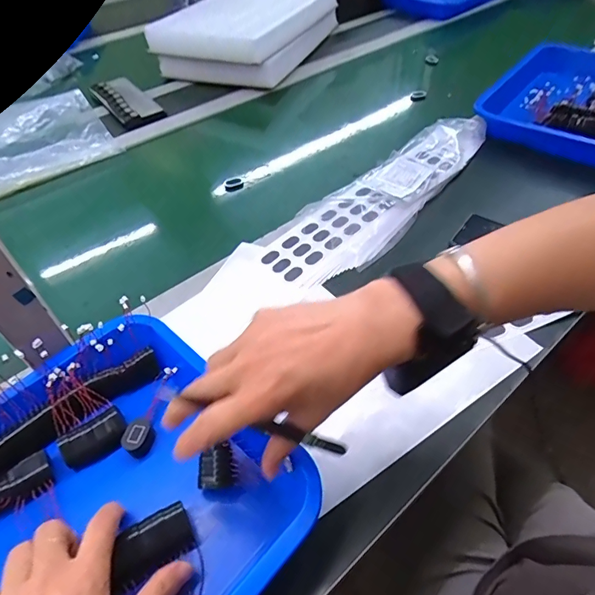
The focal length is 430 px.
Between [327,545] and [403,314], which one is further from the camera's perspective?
[327,545]

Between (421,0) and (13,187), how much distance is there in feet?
3.884

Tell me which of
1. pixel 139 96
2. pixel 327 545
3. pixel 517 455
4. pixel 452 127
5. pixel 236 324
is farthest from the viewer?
pixel 139 96

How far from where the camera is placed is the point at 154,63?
89.6 centimetres

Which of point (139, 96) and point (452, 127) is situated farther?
point (139, 96)

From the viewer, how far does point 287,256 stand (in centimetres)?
52.8

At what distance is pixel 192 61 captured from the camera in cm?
87.5

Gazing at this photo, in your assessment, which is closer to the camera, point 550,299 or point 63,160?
point 550,299

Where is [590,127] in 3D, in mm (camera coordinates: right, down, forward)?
(459, -267, 671)

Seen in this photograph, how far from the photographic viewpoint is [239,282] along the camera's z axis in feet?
1.662

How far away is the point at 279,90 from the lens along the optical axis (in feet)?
2.820

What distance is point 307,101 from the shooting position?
1007 millimetres

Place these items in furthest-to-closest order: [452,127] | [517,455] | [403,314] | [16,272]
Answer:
[452,127]
[517,455]
[16,272]
[403,314]

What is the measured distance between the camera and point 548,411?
107.6cm

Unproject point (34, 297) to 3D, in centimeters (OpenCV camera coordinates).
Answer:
(-22.1, 0.0, 35.9)

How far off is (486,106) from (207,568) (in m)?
0.705

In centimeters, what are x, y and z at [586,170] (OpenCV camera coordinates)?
(43.1, -18.9, 63.8)

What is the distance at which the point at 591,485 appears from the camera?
0.993 metres

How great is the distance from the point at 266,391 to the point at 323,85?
1036 mm

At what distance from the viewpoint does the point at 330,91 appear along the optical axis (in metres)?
1.144

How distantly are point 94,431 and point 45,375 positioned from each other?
70mm

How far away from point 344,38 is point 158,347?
105.6cm

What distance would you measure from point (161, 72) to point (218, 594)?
943mm
